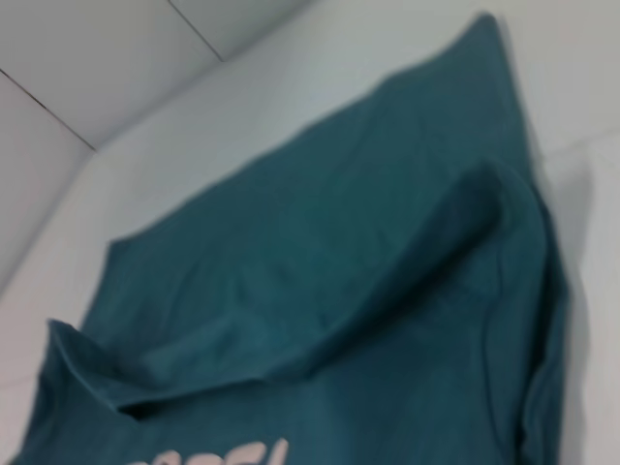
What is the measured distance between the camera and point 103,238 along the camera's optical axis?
0.831 m

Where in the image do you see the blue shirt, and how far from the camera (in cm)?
(320, 252), 46.0 cm

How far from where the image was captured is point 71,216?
101.3cm

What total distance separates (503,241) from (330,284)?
134 millimetres

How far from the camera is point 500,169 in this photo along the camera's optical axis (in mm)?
340

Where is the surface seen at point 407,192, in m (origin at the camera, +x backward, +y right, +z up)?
(-0.438, 0.069, 0.032)

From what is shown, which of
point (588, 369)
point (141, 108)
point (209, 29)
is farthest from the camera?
point (141, 108)

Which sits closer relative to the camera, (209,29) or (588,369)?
(588,369)

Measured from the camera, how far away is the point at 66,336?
0.575 m

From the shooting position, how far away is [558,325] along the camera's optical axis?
0.285 m

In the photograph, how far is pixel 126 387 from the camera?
1.675ft

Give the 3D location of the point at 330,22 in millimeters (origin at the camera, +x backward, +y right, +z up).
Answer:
(-801, 21, 289)

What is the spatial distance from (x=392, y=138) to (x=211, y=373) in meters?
0.244

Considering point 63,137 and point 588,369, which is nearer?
point 588,369

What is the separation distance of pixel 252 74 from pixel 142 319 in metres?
0.441

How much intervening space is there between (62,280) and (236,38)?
46.8 cm

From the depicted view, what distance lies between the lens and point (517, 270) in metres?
0.319

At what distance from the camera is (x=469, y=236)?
13.77 inches
